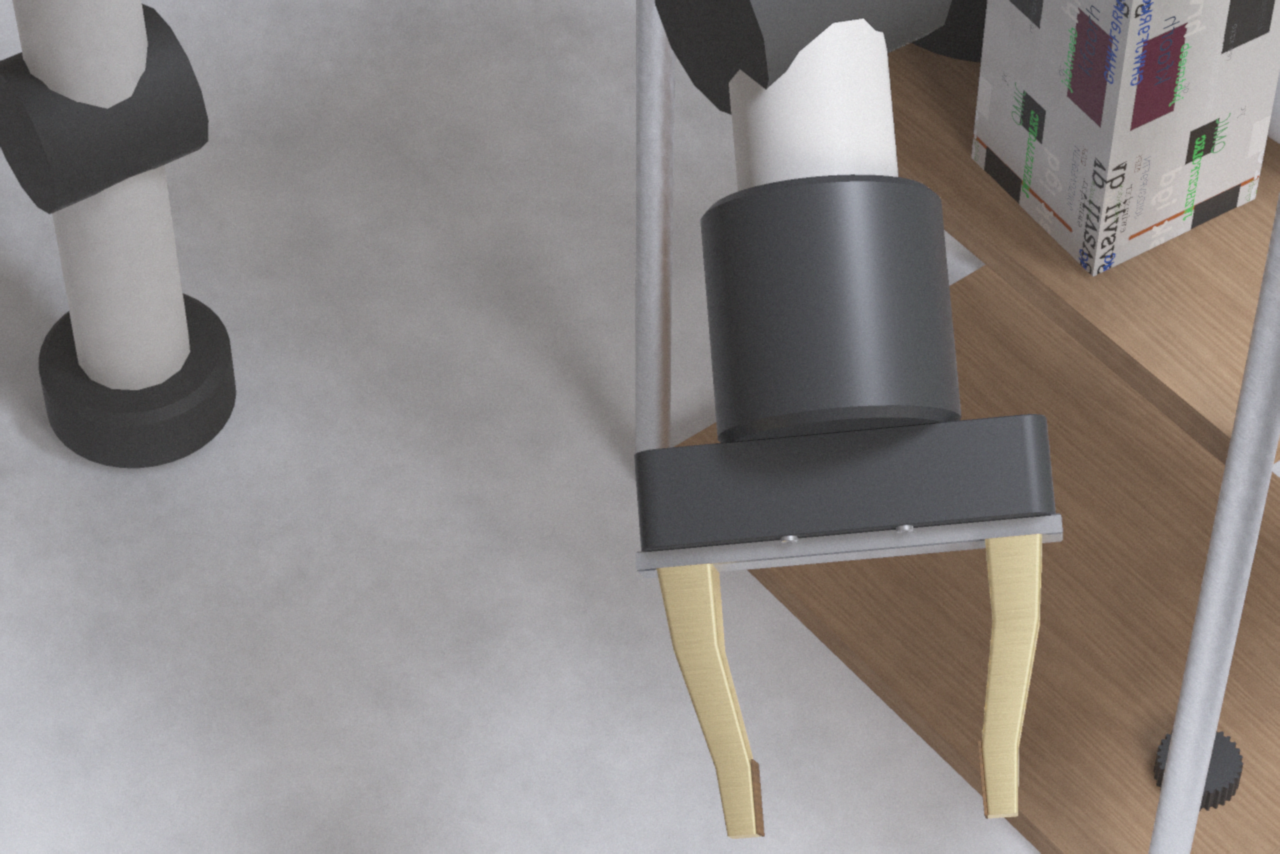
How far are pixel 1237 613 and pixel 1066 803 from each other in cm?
21.6

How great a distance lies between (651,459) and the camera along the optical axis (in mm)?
995

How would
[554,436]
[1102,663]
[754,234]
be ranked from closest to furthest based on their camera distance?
1. [754,234]
2. [1102,663]
3. [554,436]

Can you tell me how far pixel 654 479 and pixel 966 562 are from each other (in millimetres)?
434

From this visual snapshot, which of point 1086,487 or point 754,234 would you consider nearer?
point 754,234

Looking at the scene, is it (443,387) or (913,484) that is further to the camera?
(443,387)

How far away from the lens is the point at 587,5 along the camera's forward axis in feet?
5.448

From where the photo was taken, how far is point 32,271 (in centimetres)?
153.6

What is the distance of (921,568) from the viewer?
1403mm

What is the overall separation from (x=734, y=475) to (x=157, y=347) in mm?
496

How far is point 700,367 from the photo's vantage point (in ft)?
4.912

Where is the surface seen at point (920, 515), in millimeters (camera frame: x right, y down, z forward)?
(82, 26, 982)

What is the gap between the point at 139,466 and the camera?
145.0 cm

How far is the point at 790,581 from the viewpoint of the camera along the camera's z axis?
1.398m

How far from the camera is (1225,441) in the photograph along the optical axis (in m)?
1.084

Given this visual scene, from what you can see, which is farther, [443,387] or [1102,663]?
[443,387]

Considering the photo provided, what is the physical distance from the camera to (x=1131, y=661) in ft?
4.495

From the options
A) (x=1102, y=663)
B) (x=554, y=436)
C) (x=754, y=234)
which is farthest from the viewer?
(x=554, y=436)

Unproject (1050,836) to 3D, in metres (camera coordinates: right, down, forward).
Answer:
(0.160, 0.160, 1.312)

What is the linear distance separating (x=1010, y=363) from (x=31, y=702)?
1.469 feet

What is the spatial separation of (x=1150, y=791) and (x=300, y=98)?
553mm

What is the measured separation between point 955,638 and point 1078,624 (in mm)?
52

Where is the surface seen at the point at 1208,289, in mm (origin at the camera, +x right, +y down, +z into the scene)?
(190, -46, 1125)
